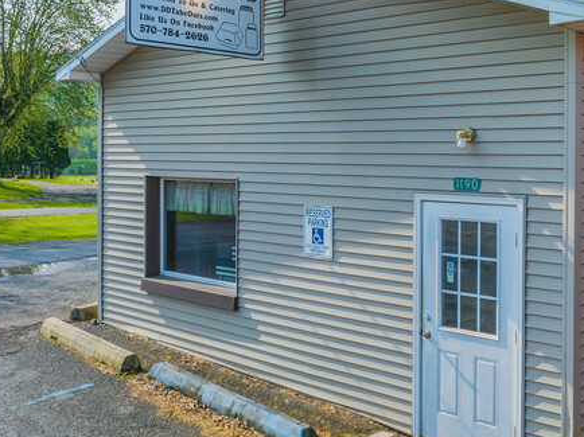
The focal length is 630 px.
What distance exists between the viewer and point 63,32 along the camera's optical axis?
109ft

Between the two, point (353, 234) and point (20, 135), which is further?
point (20, 135)

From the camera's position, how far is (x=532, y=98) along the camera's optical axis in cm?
450

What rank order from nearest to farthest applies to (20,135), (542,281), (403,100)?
(542,281) → (403,100) → (20,135)

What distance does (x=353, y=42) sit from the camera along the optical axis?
579cm

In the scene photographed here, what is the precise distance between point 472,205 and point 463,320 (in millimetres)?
951

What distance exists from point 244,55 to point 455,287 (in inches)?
119

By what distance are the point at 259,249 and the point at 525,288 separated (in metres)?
3.07

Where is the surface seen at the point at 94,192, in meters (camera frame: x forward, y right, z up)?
(37.40, -10.86, 1.55)

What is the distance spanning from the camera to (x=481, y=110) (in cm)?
485

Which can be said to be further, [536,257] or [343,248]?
[343,248]

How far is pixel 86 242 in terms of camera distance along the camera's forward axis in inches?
744

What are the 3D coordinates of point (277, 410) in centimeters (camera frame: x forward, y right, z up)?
(619, -10, -178)

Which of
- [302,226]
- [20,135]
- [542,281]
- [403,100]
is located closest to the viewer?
[542,281]

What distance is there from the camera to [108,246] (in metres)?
9.16

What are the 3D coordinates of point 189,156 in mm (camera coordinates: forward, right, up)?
(7719, -1198, 750)

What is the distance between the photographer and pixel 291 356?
6.66 m

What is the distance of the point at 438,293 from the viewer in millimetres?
5237

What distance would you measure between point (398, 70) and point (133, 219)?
4569mm

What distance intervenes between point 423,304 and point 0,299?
8.40 metres

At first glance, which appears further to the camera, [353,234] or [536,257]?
[353,234]

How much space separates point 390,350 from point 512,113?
7.78ft

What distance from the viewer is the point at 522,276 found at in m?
4.65
